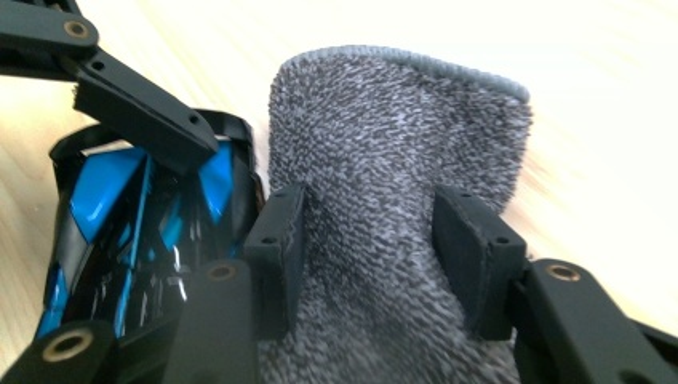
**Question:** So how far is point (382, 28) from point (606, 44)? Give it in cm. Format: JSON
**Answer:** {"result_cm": 12.9}

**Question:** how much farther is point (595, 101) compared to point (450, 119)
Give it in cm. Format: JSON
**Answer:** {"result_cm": 7.5}

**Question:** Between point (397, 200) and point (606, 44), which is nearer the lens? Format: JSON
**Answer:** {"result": "point (397, 200)"}

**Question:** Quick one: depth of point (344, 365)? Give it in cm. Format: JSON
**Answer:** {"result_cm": 7.9}

